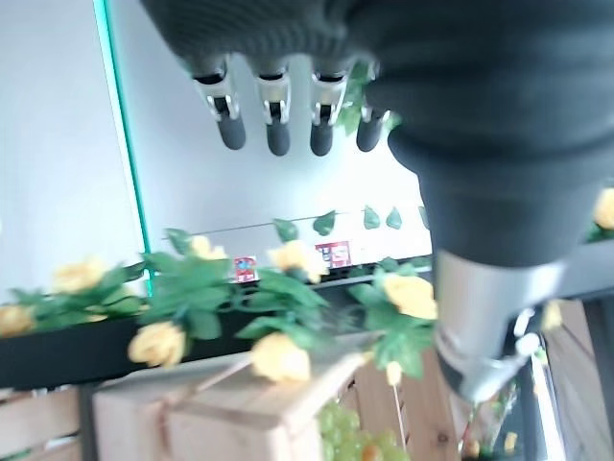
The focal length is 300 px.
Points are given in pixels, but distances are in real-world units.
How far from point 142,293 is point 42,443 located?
7.6 cm

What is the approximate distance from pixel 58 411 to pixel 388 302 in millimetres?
161

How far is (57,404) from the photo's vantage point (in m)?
0.14

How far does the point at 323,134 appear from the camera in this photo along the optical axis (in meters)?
0.17

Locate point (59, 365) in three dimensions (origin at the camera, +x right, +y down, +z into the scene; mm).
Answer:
(-131, 61, 155)

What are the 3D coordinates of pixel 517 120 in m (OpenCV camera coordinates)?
(0.031, -0.019, 0.045)

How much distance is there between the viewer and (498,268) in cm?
6.7

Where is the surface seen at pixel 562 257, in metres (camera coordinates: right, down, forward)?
(0.052, 0.002, 0.063)

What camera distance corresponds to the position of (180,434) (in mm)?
109

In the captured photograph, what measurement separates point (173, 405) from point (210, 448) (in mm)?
25

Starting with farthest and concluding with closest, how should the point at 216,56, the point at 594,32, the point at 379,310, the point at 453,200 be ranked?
the point at 379,310 > the point at 216,56 > the point at 453,200 > the point at 594,32

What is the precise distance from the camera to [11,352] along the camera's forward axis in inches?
6.33

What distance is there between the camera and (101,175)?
0.92 m

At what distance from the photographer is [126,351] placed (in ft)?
0.48

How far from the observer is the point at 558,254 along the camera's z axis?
0.06 metres

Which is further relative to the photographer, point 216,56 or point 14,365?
point 14,365

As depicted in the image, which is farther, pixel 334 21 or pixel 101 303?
pixel 101 303

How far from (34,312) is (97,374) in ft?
0.23

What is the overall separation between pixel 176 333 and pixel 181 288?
22mm

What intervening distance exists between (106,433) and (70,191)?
3.367 ft

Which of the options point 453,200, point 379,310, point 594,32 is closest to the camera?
point 594,32

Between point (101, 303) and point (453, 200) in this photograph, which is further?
point (101, 303)

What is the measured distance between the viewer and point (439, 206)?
6.4 centimetres
